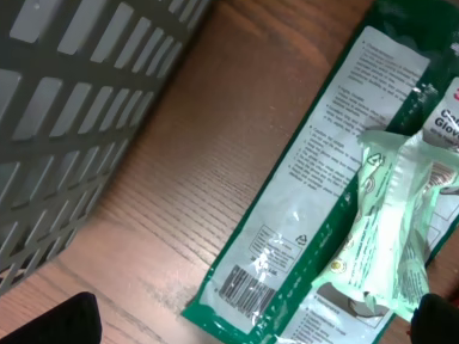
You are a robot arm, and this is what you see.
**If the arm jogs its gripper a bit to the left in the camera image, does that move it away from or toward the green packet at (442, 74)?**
away from

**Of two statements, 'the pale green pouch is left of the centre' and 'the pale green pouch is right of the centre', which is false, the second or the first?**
the first

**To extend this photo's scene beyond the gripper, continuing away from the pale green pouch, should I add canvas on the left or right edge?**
left

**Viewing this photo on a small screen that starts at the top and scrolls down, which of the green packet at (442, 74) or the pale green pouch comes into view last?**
the pale green pouch

